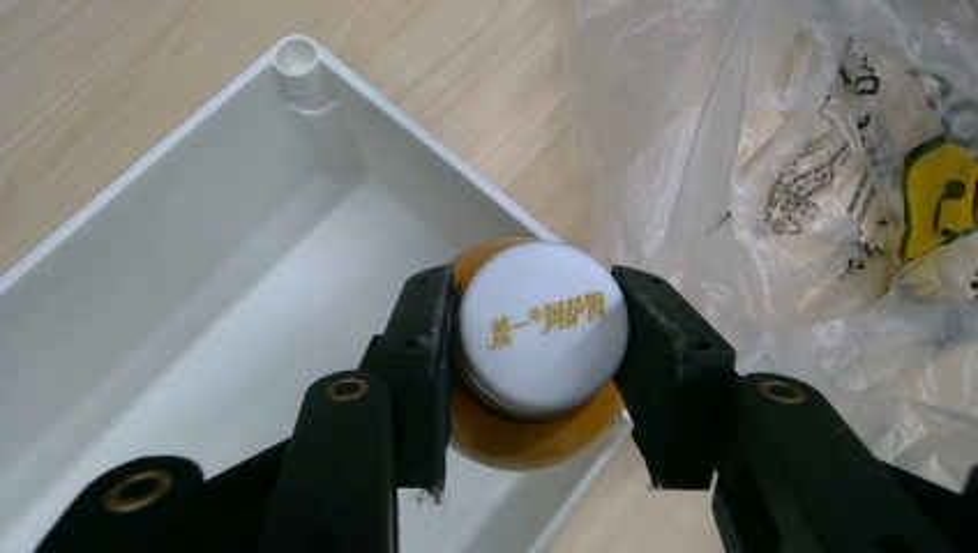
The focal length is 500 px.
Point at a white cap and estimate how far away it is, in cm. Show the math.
Position in the image: (540, 312)
Endpoints: (543, 243), (543, 415)
Size in the image = 415 - 243 = 172 px
Real size ≈ 3.2 cm
Depth = focal length * real size / size in the image = 500 * 3.2 / 172 = 9.3 cm
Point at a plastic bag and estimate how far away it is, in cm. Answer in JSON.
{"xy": [803, 97], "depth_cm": 28.2}
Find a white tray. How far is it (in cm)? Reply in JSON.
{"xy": [206, 293], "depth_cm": 25.0}
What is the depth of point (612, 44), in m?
0.232
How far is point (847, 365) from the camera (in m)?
0.231
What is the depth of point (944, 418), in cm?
17.5
